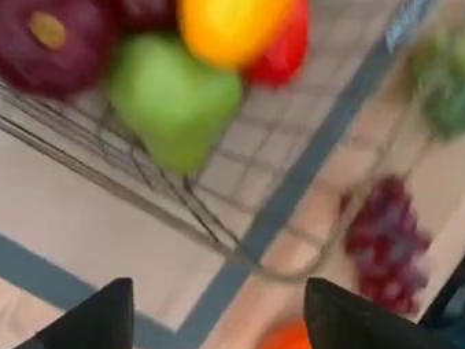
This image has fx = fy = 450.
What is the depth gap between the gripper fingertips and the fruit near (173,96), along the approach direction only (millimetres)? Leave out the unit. 144
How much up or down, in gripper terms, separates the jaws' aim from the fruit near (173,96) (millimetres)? up 36
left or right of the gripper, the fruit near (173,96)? left
